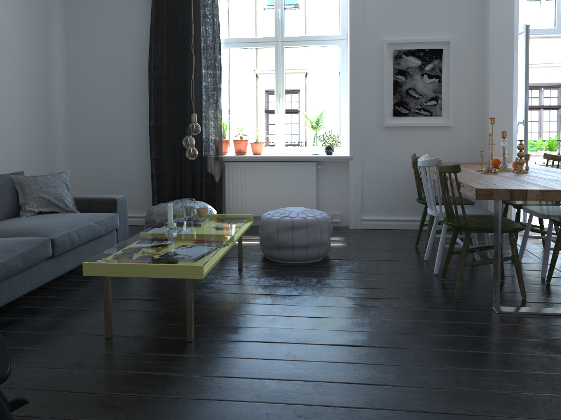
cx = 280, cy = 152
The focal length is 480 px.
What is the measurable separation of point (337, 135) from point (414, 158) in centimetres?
138

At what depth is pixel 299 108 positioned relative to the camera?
18.3 ft

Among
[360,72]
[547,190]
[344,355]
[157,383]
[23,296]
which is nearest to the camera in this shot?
[157,383]

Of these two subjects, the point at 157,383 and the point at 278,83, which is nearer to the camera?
the point at 157,383

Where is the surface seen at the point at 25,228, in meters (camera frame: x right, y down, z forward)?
(-1.73, 0.51, 3.27)

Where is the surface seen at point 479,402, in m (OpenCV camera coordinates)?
(0.75, 0.95, 1.82)

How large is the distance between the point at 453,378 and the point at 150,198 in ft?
13.1

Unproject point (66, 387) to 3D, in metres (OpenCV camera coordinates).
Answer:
(-0.87, 0.95, 1.95)

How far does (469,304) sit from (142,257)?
7.52 meters

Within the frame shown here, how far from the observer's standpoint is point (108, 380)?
2007 mm

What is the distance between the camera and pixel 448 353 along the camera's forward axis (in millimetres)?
2225

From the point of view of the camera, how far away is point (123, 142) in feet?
17.5

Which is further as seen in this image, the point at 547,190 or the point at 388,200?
the point at 388,200

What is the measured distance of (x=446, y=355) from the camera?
220 cm

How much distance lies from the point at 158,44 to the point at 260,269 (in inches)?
109

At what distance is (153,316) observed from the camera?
2.70m

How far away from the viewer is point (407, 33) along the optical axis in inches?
195

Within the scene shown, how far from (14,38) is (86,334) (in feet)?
10.6

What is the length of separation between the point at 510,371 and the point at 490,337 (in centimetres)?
34

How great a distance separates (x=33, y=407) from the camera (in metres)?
1.82

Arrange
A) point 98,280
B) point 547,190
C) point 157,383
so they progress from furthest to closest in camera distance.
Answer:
point 98,280
point 547,190
point 157,383

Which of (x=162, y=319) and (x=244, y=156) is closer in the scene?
(x=162, y=319)

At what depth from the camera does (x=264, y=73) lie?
18.4 feet
